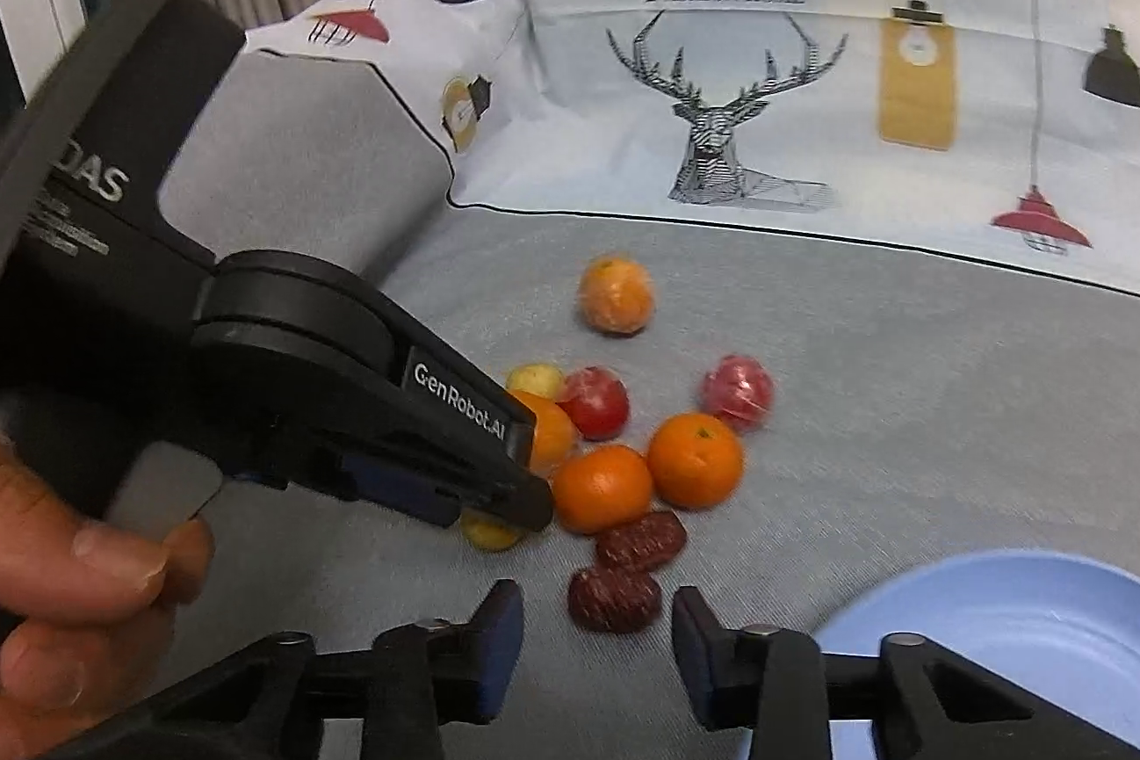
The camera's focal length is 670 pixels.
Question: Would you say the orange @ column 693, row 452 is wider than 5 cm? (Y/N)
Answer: N

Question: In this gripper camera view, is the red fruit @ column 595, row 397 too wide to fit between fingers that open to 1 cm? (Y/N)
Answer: Y

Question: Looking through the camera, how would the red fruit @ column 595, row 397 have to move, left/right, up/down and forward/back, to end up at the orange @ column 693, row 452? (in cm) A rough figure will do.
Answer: right: 4; down: 2; back: 4

